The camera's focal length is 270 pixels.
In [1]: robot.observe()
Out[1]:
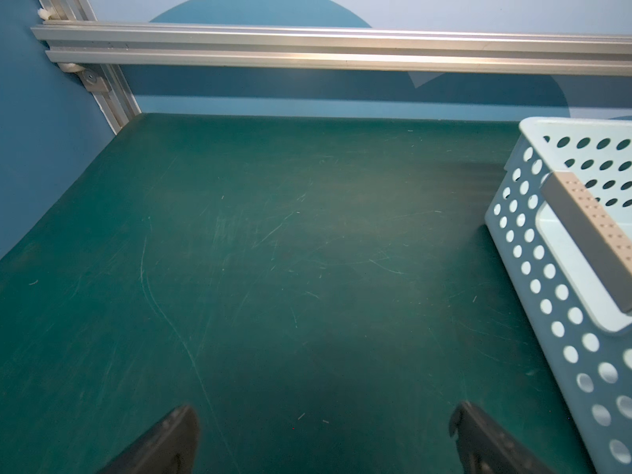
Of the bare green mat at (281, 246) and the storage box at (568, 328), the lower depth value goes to the storage box.
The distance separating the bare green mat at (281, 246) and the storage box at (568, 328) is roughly 7.5 inches.
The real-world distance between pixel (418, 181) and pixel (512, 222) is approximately 4.0 inches.
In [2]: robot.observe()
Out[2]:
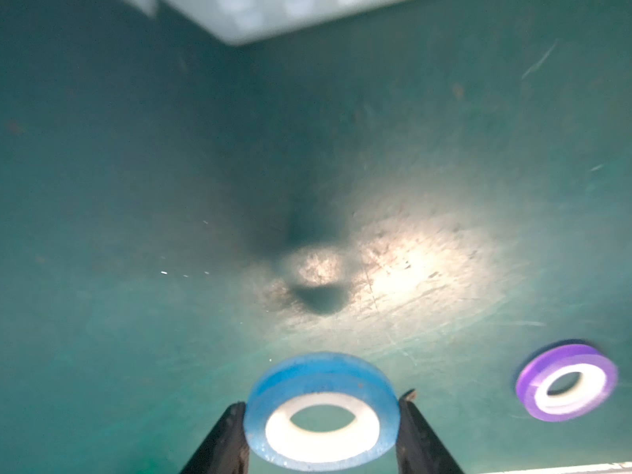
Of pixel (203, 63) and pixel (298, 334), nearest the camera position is pixel (203, 63).
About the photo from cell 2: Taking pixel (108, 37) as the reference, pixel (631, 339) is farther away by 1.8 inches.
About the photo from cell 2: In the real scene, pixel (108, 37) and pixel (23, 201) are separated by 3.1 inches, point to point.
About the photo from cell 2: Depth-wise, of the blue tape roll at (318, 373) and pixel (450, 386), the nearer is the blue tape roll at (318, 373).
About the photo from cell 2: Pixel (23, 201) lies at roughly 4.9 inches from the camera.
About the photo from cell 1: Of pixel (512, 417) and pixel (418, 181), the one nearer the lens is pixel (512, 417).
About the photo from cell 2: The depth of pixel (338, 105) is 4.2 inches.
